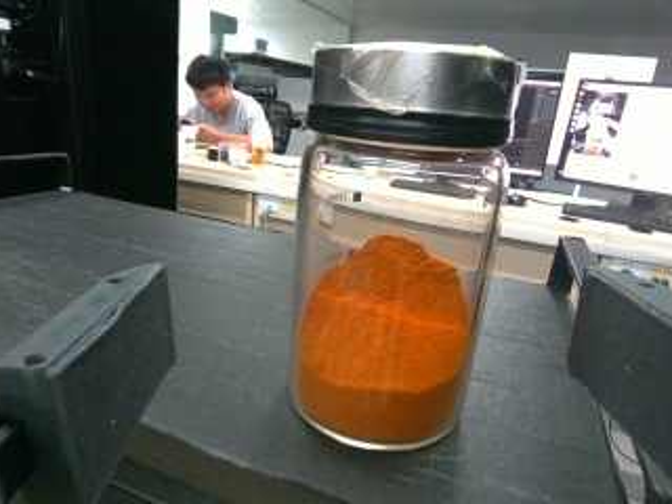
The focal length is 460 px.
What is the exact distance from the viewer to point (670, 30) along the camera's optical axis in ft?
11.72

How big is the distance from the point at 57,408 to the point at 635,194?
1.88 metres

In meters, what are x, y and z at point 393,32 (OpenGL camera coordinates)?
(0.536, 2.046, -4.257)

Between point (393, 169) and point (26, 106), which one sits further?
point (26, 106)

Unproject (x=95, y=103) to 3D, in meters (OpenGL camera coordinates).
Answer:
(-0.738, 0.454, -1.381)

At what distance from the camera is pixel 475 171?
4.70 inches

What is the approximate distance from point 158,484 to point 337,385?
0.07m

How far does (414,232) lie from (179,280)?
16.6 cm

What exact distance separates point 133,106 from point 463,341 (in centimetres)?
145.2

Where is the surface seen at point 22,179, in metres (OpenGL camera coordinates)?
(-0.870, 0.201, -1.242)

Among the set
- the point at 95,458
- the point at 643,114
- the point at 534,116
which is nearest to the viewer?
the point at 95,458

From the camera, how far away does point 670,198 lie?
1.53 m

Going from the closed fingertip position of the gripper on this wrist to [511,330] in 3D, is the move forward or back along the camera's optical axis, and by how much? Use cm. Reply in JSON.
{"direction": "forward", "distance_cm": 11.4}

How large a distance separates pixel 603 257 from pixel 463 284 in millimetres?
1415

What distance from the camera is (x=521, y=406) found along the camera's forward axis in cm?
17.0

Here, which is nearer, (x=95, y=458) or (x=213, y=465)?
(x=95, y=458)

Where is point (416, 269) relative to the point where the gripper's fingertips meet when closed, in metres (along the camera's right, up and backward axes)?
(0.015, 0.002, -0.010)

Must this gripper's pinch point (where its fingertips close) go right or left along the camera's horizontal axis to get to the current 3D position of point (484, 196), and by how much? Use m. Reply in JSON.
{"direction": "right", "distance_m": 0.033}

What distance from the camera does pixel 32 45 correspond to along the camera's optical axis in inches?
49.81

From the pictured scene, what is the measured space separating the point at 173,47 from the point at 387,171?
4.465ft

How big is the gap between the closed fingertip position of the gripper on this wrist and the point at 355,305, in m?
0.02

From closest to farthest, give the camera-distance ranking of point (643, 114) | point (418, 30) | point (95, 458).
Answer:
1. point (95, 458)
2. point (643, 114)
3. point (418, 30)

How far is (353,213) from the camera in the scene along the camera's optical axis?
0.12 m

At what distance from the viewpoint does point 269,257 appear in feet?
0.97

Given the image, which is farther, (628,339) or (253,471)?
(253,471)

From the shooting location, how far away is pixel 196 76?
2.08 metres

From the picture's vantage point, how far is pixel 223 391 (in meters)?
0.16
